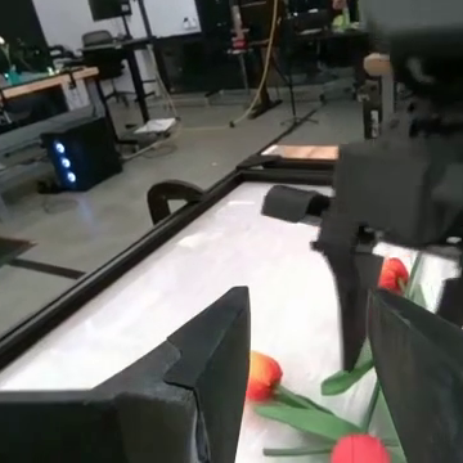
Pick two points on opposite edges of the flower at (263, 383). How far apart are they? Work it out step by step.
Actual size ~ 3.1 cm
Endpoints: (262, 400), (267, 355)
Size in the image = sqrt((267 - 262)**2 + (400 - 355)**2) = 45 px
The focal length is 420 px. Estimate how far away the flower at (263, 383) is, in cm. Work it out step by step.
Depth = focal length * actual size / size in the image = 420 * 3.1 / 45 = 28.9 cm
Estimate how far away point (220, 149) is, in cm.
370.1
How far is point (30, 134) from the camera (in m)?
3.109
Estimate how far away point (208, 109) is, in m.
5.047
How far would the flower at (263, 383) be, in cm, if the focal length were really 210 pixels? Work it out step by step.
Depth = focal length * actual size / size in the image = 210 * 3.1 / 45 = 14.5 cm
